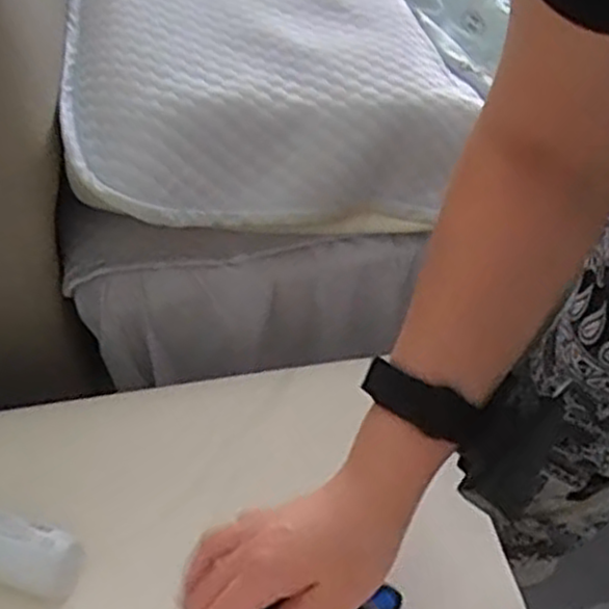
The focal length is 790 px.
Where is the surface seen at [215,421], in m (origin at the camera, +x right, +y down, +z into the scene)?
(-0.071, 0.093, 0.635)

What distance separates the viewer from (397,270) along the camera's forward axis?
70.6cm

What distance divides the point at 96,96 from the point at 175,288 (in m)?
0.173

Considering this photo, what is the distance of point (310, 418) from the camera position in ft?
2.077

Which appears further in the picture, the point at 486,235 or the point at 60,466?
the point at 60,466

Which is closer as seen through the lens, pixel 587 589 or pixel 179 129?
pixel 179 129

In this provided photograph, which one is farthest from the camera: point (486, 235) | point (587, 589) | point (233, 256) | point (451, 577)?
point (587, 589)

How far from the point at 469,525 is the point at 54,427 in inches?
12.59

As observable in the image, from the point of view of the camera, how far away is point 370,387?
45.0 cm

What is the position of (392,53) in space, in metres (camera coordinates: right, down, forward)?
(0.079, -0.226, 0.696)

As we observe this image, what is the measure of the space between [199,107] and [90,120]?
0.086 metres

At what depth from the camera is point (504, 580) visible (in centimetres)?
50.4

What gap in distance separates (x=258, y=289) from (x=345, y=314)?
0.088 metres

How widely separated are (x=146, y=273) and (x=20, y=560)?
26.2cm

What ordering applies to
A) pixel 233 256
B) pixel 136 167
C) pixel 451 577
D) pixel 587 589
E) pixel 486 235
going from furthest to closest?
pixel 587 589
pixel 233 256
pixel 136 167
pixel 451 577
pixel 486 235

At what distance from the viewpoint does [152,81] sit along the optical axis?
64.0 centimetres

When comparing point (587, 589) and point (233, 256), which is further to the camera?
point (587, 589)

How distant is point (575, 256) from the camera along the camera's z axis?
425 millimetres

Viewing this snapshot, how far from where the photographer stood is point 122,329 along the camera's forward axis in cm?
70.4

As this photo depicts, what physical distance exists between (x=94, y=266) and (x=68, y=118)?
134 mm

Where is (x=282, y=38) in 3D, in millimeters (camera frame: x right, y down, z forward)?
(-20, -240, 700)

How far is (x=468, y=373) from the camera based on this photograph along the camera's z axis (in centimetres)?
42.5

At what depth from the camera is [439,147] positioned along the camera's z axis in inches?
26.86
